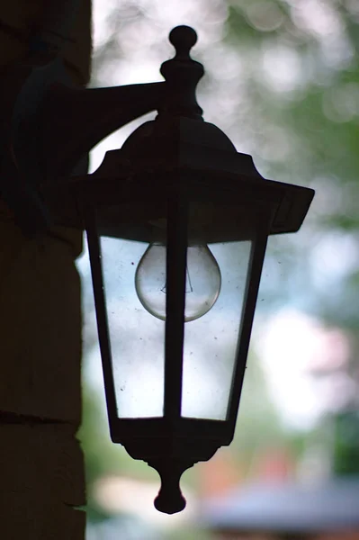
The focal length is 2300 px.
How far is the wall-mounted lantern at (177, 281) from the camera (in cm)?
159.4
